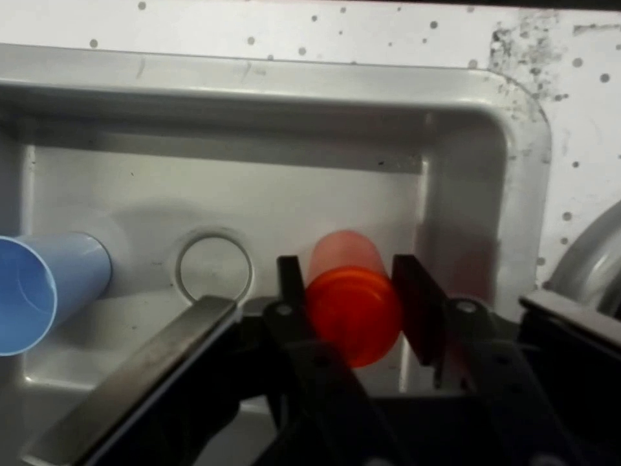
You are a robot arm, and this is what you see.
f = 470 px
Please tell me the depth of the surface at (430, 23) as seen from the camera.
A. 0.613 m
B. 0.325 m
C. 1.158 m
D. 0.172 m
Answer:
D
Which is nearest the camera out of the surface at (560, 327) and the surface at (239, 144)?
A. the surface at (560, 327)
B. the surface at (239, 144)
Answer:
A
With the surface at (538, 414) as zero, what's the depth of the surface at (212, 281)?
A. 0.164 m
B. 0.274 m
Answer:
A
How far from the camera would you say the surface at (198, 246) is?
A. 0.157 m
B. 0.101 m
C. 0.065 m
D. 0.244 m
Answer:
D
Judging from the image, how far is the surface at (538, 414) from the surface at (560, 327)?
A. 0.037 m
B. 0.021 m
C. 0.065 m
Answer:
A
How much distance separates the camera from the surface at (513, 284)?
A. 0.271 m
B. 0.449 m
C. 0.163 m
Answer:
C
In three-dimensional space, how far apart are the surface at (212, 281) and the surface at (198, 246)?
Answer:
0.020 m
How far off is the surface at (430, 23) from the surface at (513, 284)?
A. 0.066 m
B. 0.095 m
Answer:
B
